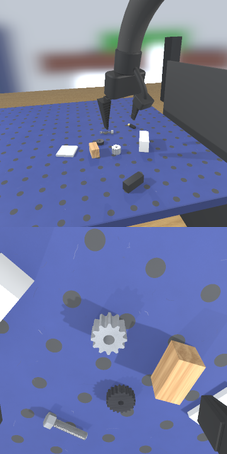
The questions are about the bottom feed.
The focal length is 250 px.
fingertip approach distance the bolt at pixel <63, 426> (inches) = 5.3
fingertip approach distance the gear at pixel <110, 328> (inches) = 3.6
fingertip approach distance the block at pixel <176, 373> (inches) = 3.5
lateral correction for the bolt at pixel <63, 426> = left
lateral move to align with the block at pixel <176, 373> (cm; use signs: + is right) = 6.7
